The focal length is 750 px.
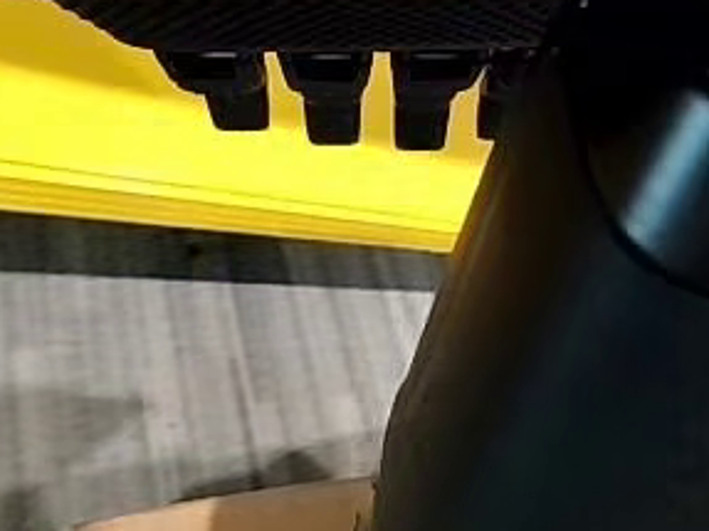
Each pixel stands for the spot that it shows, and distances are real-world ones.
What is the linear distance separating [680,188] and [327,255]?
2.834 ft

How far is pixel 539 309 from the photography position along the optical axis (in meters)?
0.079

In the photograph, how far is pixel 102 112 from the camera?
0.568m

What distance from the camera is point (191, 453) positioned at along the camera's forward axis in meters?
0.733

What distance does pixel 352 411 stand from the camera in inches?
33.41

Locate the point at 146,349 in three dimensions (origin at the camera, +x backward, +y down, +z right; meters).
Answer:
(-0.753, 0.081, -0.203)

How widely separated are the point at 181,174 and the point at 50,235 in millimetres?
237

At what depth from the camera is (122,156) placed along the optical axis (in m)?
0.561

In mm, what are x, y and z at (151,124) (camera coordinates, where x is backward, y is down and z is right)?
(-590, -112, -160)

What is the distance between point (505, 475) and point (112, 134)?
531 millimetres

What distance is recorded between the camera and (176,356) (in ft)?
2.513

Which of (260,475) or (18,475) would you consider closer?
(18,475)

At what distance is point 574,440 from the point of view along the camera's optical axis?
0.270ft

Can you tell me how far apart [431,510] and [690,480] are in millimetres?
32

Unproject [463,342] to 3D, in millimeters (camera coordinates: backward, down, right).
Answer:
(-90, 9, 13)

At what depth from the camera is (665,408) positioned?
7.7 cm

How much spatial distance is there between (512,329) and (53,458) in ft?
2.179

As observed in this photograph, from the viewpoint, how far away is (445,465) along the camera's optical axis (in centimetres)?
9.4

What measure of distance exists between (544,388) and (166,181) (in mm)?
527
